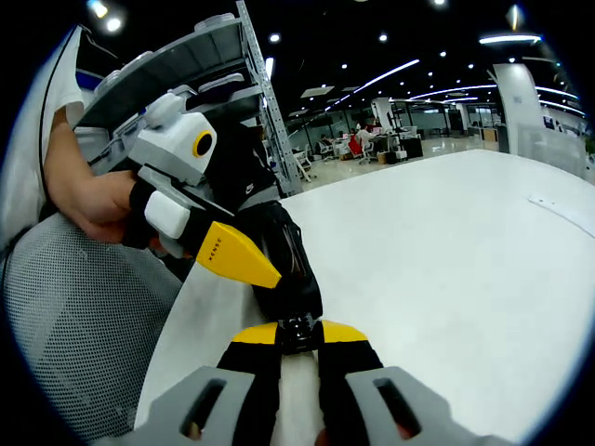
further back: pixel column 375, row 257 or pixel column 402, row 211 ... Pixel column 402, row 211.
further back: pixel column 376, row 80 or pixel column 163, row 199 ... Pixel column 376, row 80.
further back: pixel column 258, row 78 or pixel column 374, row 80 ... Pixel column 374, row 80.
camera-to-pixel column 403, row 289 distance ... 14.4cm.
